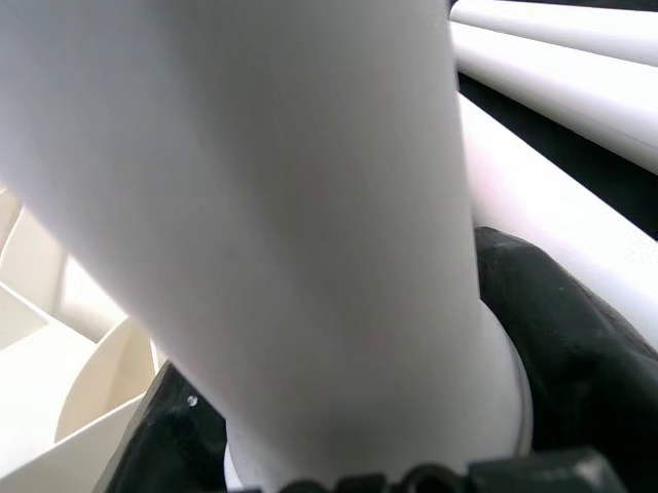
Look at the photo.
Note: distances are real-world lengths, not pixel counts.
[request] Can you measure pixel (394, 255) to pixel (117, 204)?
[reply] 39 millimeters
[request] Depth to pixel (235, 231), please.
[reply] The camera is 57 millimeters from pixel (235, 231).
[request] Work out how far pixel (182, 337) is from the camera's viewpoint.
[reply] Approximately 67 millimeters.
[request] What's the distance from my viewpoint to pixel (268, 359)?
[reply] Maybe 65 millimeters.
